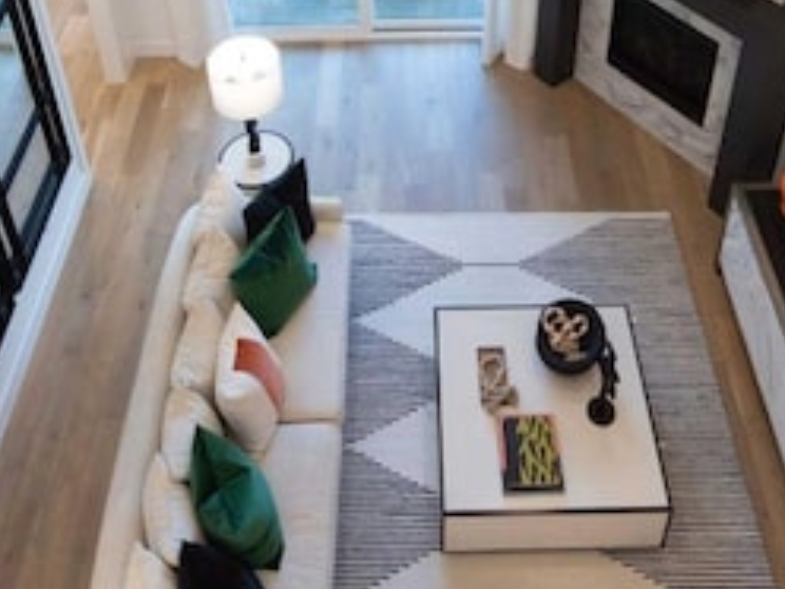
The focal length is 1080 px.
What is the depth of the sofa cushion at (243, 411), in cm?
407.0
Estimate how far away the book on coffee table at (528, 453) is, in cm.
422.3
